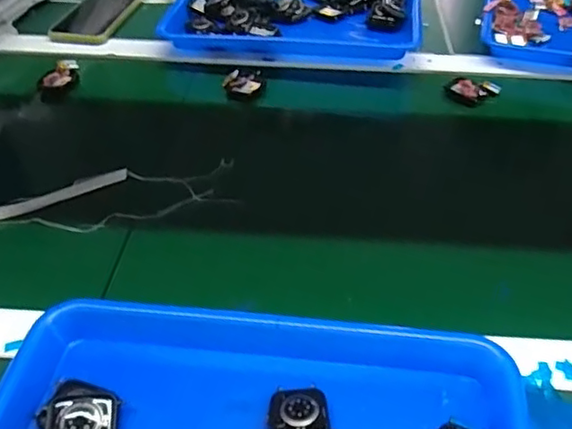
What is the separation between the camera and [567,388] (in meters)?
0.40

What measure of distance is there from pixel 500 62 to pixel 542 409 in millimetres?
469

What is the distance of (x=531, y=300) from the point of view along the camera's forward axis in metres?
0.50

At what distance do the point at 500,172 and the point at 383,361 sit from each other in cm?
37.6

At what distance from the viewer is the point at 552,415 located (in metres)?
0.38

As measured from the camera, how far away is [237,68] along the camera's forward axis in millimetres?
716

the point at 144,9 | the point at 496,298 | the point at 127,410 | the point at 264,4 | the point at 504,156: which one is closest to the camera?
the point at 127,410

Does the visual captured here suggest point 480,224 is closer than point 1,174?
Yes

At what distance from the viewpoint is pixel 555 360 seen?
0.41m

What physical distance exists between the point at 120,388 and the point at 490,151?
0.50 m

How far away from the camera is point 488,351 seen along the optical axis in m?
0.38

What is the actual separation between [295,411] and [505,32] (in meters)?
0.60

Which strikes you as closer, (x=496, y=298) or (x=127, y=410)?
(x=127, y=410)

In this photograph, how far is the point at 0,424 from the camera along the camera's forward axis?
0.36 m

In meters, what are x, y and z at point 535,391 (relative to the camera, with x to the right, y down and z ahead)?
(0.175, 0.124, 0.396)

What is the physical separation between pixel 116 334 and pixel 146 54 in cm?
43.6

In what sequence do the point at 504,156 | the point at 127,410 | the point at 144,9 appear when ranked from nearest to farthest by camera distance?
the point at 127,410, the point at 504,156, the point at 144,9

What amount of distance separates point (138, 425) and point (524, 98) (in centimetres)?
54.1

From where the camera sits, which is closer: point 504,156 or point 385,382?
point 385,382

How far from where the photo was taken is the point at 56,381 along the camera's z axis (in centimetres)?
40.0

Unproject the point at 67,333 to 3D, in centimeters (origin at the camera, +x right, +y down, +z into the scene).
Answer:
(-15.2, 8.3, 41.3)

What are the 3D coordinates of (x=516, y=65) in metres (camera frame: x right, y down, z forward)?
(0.292, -0.189, 0.706)

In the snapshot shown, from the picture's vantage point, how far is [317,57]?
0.71 metres
